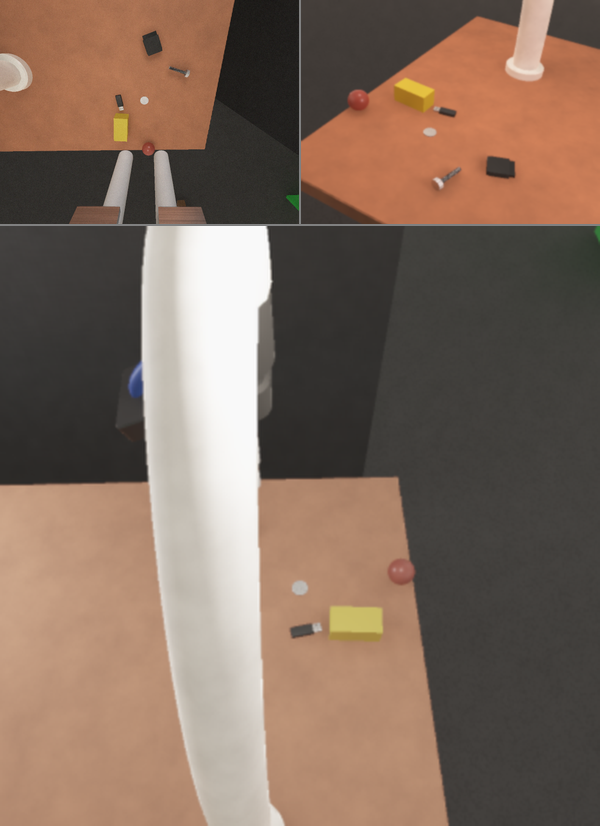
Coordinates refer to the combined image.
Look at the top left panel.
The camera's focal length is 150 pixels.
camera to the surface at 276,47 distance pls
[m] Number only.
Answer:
0.574
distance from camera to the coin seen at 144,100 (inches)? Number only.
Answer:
16.4
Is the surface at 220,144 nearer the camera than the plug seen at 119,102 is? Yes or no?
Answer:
No.
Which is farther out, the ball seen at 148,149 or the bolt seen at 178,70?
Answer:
ball
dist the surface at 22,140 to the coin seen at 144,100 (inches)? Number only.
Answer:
15.4
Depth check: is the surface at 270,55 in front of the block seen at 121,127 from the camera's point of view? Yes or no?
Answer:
No.
